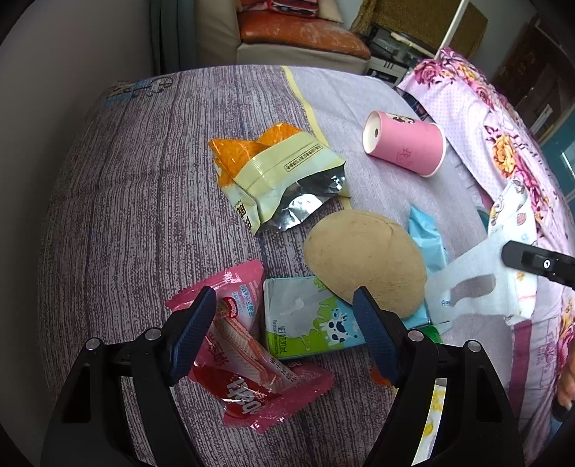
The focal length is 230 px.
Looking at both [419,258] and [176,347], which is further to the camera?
[419,258]

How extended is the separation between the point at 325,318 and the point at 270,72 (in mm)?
358

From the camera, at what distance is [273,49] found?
0.730 m

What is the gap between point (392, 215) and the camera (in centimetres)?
22.0

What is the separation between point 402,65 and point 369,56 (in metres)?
0.541

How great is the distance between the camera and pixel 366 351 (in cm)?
15.7

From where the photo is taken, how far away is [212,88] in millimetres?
255

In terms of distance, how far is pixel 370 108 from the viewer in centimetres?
30.8

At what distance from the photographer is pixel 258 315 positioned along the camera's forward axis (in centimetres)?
12.0

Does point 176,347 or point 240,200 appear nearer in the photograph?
point 176,347

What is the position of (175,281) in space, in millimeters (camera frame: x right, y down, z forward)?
(-86, 37, 155)

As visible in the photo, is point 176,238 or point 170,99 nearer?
point 176,238

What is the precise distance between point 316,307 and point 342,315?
0.018 metres

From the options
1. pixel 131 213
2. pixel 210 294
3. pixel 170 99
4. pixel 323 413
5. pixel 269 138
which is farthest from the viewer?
pixel 170 99

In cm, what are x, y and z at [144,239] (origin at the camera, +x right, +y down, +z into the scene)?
(-12.1, 0.5, 16.2)

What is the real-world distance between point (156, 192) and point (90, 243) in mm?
83

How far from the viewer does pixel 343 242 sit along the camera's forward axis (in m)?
0.135

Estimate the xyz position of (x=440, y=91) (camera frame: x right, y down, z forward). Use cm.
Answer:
(49.9, -45.7, 48.9)

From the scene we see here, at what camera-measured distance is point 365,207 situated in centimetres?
21.7

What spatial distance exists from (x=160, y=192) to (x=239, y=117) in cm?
13.0

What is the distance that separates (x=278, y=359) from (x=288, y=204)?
11.0 cm

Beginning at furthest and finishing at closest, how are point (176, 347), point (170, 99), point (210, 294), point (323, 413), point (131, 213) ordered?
point (170, 99) > point (131, 213) > point (323, 413) > point (210, 294) > point (176, 347)

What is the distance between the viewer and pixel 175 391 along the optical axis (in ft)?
0.397
